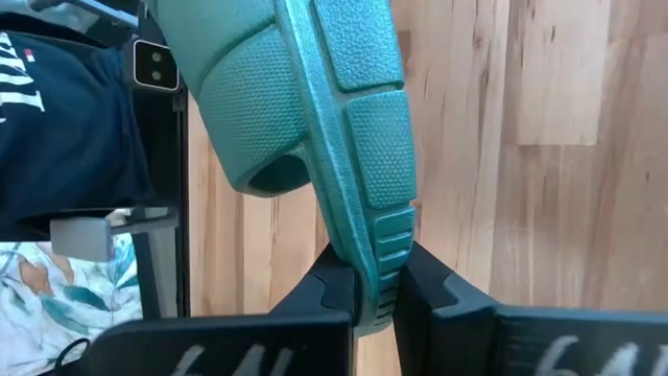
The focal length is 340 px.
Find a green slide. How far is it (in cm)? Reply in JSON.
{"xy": [288, 63], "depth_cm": 7.4}
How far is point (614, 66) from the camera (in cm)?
15.9
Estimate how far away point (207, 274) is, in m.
0.36
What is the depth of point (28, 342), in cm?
72.6
